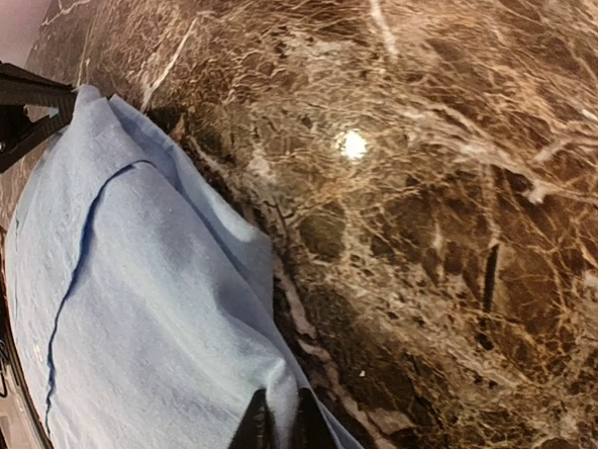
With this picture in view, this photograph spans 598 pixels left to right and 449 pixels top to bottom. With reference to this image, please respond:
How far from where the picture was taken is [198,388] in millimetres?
103

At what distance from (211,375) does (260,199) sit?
0.059m

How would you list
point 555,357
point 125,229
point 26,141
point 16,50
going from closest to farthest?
point 555,357, point 125,229, point 26,141, point 16,50

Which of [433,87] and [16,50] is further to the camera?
[16,50]

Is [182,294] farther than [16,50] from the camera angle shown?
No

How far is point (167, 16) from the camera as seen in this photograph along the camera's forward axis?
158mm

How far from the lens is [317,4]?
0.107m

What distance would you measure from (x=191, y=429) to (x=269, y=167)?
9.7cm

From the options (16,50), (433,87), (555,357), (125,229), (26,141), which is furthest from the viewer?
(16,50)

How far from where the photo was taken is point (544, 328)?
68 millimetres

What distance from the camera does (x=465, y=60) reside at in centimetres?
8.1

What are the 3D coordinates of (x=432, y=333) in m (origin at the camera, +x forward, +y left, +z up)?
(0.083, -0.035, -0.028)

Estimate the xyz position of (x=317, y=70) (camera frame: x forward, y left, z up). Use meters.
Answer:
(0.106, -0.007, 0.051)

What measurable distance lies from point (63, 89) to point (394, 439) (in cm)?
25.3

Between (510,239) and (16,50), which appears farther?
(16,50)

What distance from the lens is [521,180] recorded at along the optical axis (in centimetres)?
7.3

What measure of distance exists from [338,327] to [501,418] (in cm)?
5.4

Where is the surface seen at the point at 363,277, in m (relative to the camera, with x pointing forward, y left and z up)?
(0.095, -0.018, -0.015)

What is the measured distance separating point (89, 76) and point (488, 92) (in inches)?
10.17

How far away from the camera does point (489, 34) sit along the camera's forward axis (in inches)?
3.03

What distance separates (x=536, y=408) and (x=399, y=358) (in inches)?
1.63

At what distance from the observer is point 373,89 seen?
96 millimetres

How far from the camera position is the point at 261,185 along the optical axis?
0.379 ft
